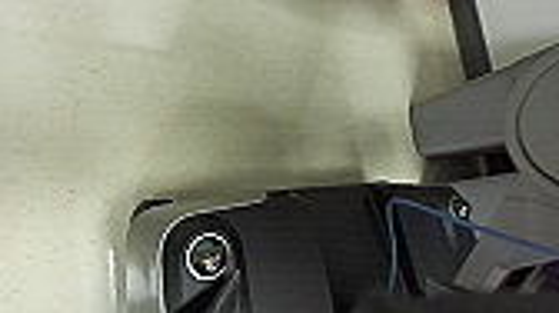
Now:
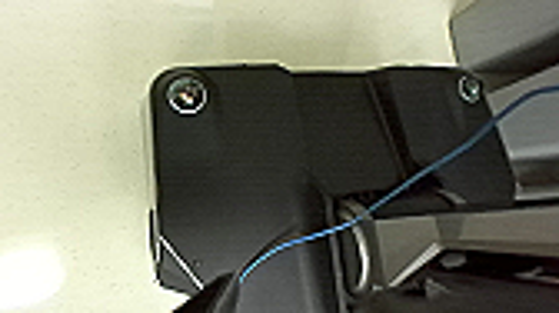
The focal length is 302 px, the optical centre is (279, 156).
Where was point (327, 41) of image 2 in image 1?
[309, 128]
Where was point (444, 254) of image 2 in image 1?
out of view
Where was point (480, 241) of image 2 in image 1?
out of view
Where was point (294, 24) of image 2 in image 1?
[278, 111]
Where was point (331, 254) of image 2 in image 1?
out of view
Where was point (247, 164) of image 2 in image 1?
out of view
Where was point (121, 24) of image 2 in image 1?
[89, 110]
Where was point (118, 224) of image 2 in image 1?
out of view
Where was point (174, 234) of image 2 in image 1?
out of view
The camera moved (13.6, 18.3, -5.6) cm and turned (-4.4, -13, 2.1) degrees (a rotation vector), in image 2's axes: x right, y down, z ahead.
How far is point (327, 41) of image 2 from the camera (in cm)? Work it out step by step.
Same point in image 1: (309, 128)
Lens distortion: small
Without the rotation = (309, 128) rotated by (4.4, 13, -2.1) degrees = (380, 100)
Shift in y = 100 − 41 = 59 px
Pixels from centre = 100 − 156 = -56 px
Depth = (focal length × move down − pixels from centre × move ahead) / shift = (302 × 18.3 − (-56) × (-5.6)) / 59 = (5526.6 − 313.6) / 59 = 5213 / 59 = 88.4 cm
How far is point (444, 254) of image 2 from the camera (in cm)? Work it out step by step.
Same point in image 1: out of view, so can't triangulate
Depth ≈ 29.9 cm
